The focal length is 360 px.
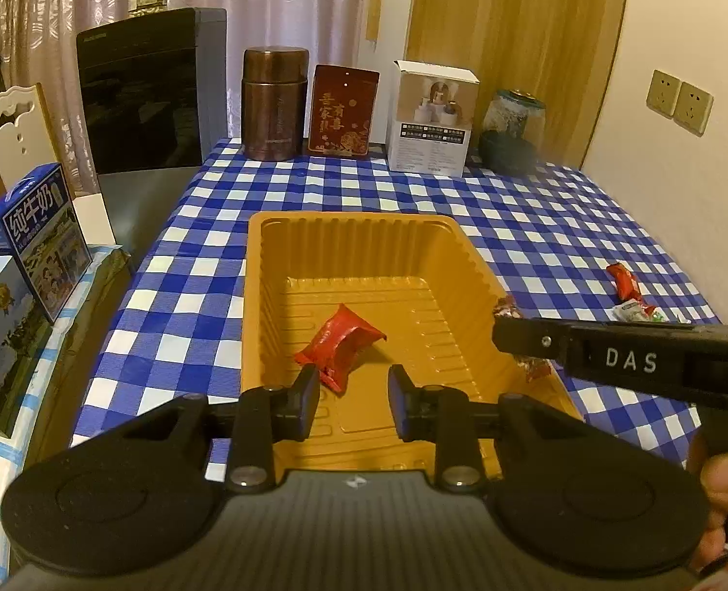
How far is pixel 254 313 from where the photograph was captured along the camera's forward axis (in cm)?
24.1

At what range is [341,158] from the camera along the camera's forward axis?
613 millimetres

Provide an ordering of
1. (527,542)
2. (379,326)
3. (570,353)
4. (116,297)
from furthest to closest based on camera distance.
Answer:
1. (116,297)
2. (379,326)
3. (570,353)
4. (527,542)

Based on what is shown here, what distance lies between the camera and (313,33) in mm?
1154

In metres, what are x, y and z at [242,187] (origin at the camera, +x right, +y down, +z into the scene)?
(-0.180, -0.159, 0.500)

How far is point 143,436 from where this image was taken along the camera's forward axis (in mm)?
72

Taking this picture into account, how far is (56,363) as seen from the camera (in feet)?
1.71

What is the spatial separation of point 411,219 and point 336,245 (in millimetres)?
83

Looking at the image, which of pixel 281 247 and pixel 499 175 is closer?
pixel 281 247

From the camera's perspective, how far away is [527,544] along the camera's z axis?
42 mm

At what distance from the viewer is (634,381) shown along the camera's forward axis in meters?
0.09

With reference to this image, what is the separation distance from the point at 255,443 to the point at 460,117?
59.7 centimetres

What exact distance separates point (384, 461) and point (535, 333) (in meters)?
0.14

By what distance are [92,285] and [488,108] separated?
3.210ft

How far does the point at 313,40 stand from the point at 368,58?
0.44 meters

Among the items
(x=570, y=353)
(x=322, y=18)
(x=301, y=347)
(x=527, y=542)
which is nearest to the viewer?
(x=527, y=542)

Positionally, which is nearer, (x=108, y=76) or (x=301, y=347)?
(x=301, y=347)

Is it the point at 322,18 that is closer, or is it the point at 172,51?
the point at 172,51

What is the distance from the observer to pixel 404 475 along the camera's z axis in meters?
0.06

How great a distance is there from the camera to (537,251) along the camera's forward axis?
1.537 feet

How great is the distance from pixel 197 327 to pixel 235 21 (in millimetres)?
1410

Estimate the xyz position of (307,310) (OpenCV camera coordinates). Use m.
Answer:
(-0.053, 0.014, 0.340)

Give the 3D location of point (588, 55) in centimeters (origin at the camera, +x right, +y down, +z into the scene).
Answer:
(51.6, -53.6, 56.8)
